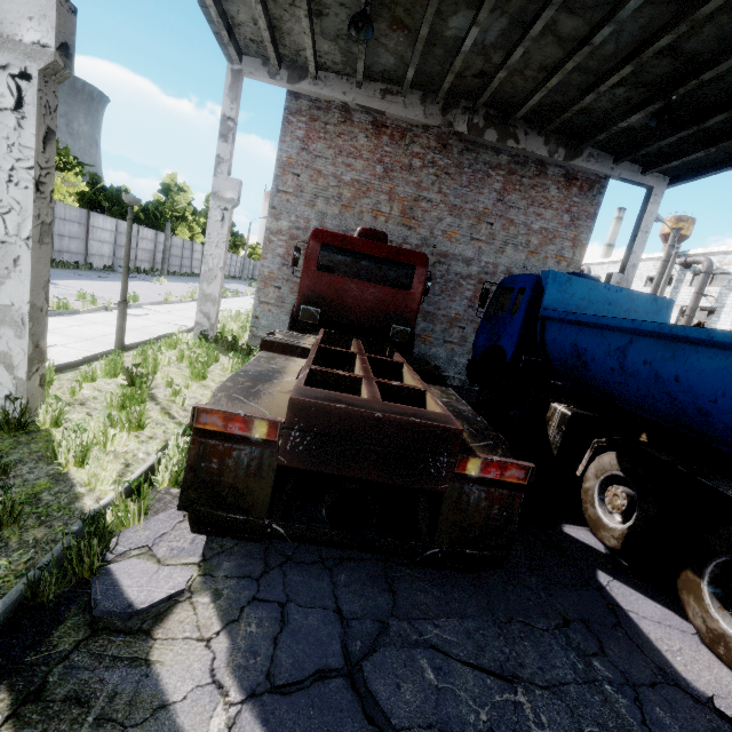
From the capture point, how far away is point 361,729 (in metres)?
2.19

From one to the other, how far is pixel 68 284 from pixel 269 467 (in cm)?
1905

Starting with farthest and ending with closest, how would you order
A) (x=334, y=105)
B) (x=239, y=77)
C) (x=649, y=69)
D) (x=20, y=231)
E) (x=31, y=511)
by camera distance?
(x=334, y=105) > (x=239, y=77) > (x=649, y=69) > (x=20, y=231) > (x=31, y=511)

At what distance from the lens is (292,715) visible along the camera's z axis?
218cm

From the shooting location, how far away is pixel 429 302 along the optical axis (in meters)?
12.5

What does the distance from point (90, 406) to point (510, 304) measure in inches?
330

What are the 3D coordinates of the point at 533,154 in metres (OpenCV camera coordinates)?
(5.09, -6.41, 11.12)

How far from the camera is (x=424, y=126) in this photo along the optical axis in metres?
10.8

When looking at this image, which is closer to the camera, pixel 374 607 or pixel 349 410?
pixel 349 410

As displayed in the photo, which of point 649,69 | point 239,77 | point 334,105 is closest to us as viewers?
point 649,69

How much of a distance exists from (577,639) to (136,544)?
395 cm

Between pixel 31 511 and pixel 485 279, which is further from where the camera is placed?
pixel 485 279

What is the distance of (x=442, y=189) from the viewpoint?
11.7m

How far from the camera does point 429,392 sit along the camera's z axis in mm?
3895

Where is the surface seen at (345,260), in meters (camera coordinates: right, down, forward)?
(-0.66, -3.47, 12.01)

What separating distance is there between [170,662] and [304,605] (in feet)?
3.22

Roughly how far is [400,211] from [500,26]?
16.2 ft

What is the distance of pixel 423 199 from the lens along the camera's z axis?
11.8 m

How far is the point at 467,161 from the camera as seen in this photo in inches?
457

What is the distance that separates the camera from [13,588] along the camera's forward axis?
2461 mm

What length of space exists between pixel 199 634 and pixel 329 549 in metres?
1.36

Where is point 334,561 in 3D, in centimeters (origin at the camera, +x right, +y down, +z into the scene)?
(-30, 188, 353)

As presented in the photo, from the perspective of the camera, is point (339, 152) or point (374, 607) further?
point (339, 152)
